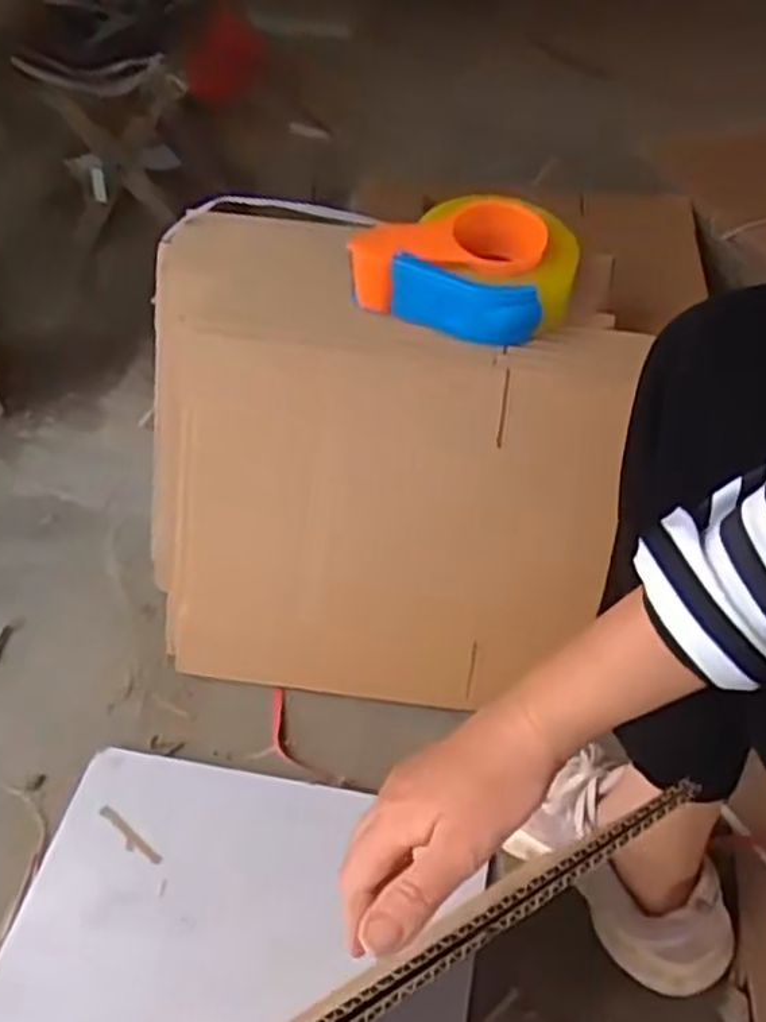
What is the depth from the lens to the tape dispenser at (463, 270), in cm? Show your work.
Edges: (350, 239), (570, 299)
Physical size across the view ~ 18.8 cm
Size in the image = sqrt((570 - 350)**2 + (299 - 239)**2) = 228 px
Focal length ~ 900 px
Distance = focal length * physical size / size in the image = 900 * 18.8 / 228 = 74.2 cm
